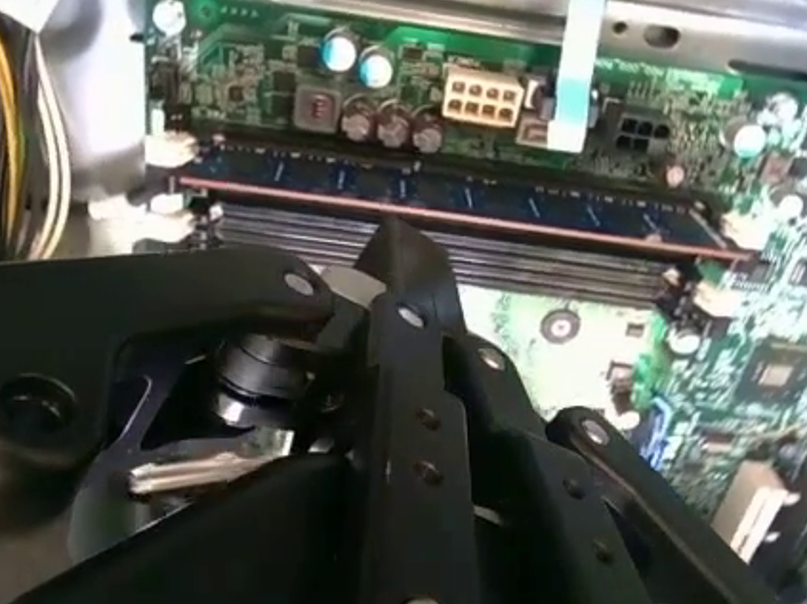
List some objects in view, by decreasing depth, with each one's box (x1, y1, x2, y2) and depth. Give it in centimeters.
1. black RAM slot: [217, 202, 666, 307]; 21.2 cm
2. black RAM slot: [216, 124, 715, 208]; 19.6 cm
3. black RAM slot: [181, 145, 748, 263]; 18.3 cm

